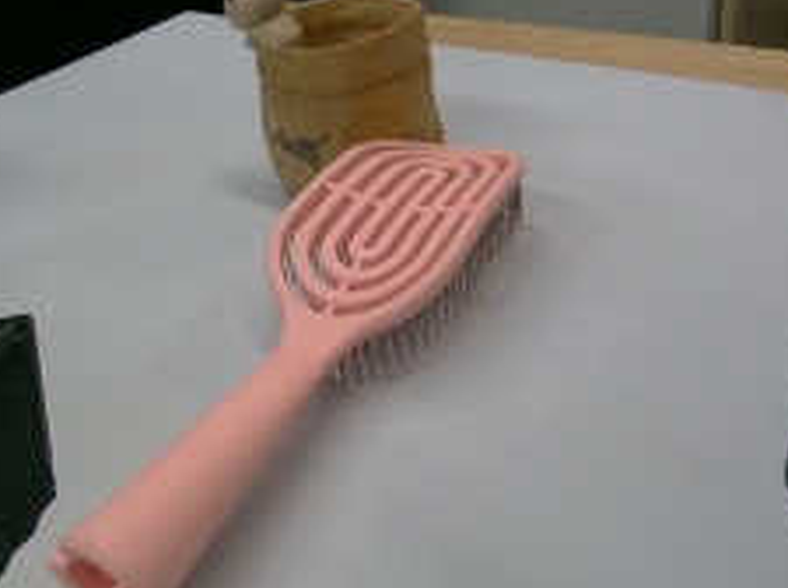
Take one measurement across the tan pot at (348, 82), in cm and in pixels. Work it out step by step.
Real span ≈ 7.2 cm
Edges: (265, 102), (429, 69)
Span in pixels = √((429 − 265)² + (102 − 69)²) = 167 px
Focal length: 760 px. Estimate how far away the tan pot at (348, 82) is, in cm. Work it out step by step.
Distance = focal length × real span ÷ span in pixels = 760 × 7.2 ÷ 167 = 32.8 cm
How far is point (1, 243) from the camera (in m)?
0.393
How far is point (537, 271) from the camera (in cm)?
28.1
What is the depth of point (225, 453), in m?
0.200
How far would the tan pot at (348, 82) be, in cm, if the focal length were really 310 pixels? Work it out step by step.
Distance = focal length × real span ÷ span in pixels = 310 × 7.2 ÷ 167 = 13.4 cm
